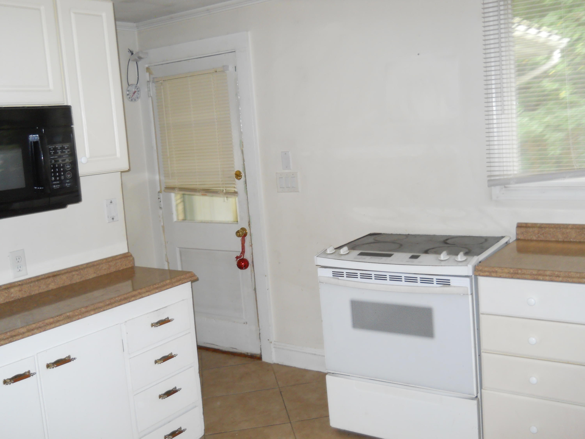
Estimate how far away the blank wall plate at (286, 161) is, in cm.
397.1
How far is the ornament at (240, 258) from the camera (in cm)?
421.9
